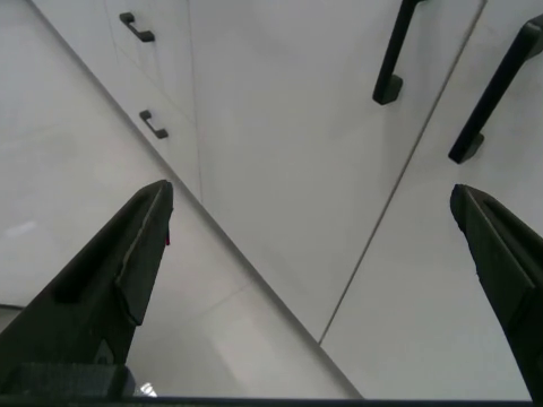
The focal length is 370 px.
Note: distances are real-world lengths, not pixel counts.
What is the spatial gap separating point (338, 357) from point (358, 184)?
375 mm

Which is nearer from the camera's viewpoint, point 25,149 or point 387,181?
point 387,181

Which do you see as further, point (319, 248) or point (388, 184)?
point (319, 248)

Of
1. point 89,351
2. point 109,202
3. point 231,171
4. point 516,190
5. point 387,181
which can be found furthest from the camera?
point 109,202

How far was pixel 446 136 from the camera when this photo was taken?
298 millimetres

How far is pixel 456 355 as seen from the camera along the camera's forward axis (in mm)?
398

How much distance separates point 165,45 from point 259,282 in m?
0.54

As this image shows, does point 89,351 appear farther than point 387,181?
No

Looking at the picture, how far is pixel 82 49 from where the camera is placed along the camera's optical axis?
118.1 centimetres

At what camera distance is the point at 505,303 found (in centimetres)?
9.4

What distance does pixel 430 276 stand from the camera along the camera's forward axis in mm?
380

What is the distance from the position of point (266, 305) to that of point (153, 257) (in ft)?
2.49

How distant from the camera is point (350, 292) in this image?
1.705 feet

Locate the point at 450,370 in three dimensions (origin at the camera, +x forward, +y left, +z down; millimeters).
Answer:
(416, -206, 192)

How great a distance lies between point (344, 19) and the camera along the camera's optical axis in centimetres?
33.2

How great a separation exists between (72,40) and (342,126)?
119.9 cm

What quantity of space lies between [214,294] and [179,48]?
0.52 metres

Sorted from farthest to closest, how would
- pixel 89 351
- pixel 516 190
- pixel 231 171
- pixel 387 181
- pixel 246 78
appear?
pixel 231 171 → pixel 246 78 → pixel 387 181 → pixel 516 190 → pixel 89 351

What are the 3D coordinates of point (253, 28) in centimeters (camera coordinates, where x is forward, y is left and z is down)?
(44.4, 2.1, -21.1)

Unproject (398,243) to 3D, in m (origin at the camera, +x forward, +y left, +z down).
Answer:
(0.397, -0.138, 0.043)

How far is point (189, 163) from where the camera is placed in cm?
82.3

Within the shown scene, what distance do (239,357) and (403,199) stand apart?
0.55 meters

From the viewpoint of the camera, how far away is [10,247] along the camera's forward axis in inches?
34.93
